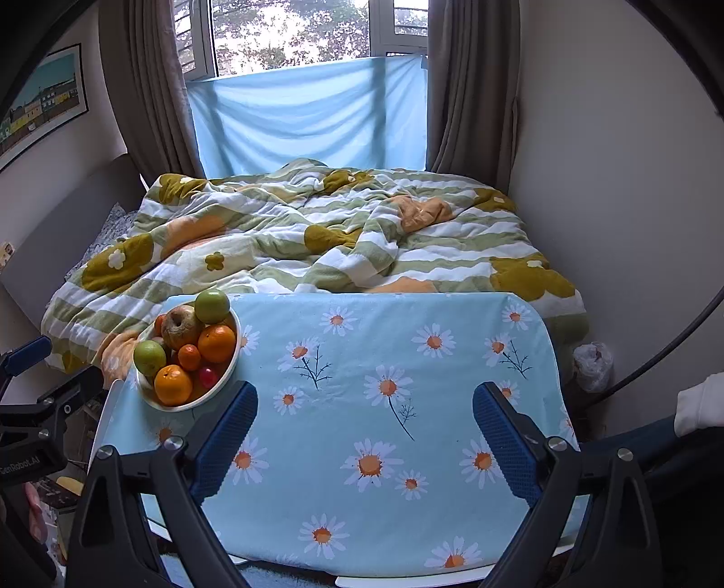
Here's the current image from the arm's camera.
I want the one farther from the camera, the plastic bag at (593, 367) or the blue sheet at (307, 113).
Options: the plastic bag | the blue sheet
the blue sheet
is point (302, 192) further away than 540 millimeters from cam
Options: No | Yes
Yes
depth of point (222, 251)
Options: 1111 millimeters | 780 millimeters
780 millimeters
Would you say point (364, 222) or point (189, 142) is farther from the camera?
Options: point (364, 222) | point (189, 142)
point (189, 142)
